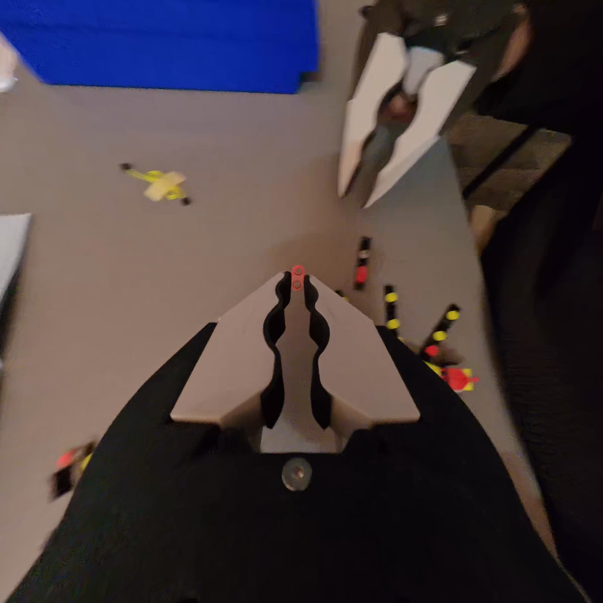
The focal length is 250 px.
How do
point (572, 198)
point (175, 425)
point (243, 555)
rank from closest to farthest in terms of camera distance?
point (243, 555), point (175, 425), point (572, 198)

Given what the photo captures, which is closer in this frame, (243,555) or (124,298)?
(243,555)

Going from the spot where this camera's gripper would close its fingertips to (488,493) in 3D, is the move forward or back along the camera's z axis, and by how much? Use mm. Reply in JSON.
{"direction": "back", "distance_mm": 102}

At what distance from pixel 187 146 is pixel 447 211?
0.917 feet

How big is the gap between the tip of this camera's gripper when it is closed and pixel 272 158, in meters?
0.180

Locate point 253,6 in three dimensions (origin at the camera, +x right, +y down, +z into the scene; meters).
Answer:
(-0.040, -0.250, 0.215)

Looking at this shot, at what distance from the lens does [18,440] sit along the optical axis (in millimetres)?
176

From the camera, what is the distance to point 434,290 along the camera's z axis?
9.47 inches

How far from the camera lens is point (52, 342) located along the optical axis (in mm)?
195

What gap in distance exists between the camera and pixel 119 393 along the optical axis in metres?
0.190

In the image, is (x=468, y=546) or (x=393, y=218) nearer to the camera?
(x=468, y=546)

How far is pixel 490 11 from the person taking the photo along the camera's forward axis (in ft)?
0.499

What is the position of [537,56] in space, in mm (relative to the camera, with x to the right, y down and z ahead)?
(204, -212, 219)

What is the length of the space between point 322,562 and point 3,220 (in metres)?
0.332

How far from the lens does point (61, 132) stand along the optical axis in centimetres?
25.0

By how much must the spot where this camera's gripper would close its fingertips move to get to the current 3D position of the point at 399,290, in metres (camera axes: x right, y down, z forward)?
(0.091, 0.004, 0.085)

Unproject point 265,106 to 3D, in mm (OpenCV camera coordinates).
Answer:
(-40, -220, 285)

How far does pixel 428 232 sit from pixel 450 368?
13.8cm

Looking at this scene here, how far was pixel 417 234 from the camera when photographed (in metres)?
0.257

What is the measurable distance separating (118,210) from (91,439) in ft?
0.623

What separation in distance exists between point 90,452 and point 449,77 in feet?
1.157

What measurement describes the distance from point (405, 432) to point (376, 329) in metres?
0.039

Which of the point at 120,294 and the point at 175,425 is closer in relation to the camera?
the point at 175,425

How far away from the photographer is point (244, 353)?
0.272 feet

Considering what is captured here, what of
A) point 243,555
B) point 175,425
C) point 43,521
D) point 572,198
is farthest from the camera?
point 572,198

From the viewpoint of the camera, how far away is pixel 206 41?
0.777 feet

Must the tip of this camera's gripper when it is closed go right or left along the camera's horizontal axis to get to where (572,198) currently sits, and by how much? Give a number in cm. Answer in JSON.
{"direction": "right", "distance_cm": 24.1}
